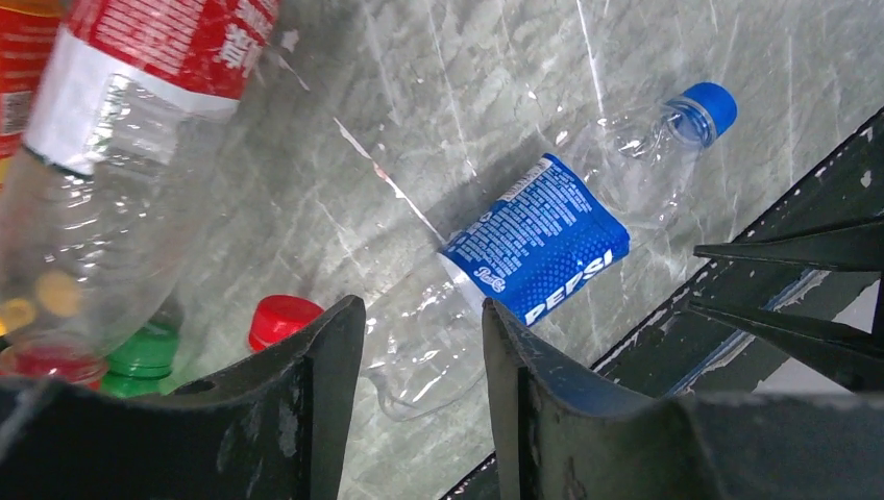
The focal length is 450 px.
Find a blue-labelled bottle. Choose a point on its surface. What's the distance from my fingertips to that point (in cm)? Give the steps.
Where the fingertips would meet: at (422, 305), depth ≈ 14.9 cm
Blue-labelled bottle: at (593, 203), depth ≈ 21.5 cm
Ahead = object depth - fingertip depth = 21.5 - 14.9 = 6.6 cm
Right of the fingertips ≈ 7.9 cm
Down from the fingertips ≈ -4.1 cm
Total distance = sqrt(ahead^2 + right^2 + down^2) = sqrt(6.6^2 + 7.9^2 + (-4.1)^2) = 11.1 cm
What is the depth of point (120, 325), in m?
0.172
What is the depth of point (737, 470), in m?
0.031
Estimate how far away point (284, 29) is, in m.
0.195
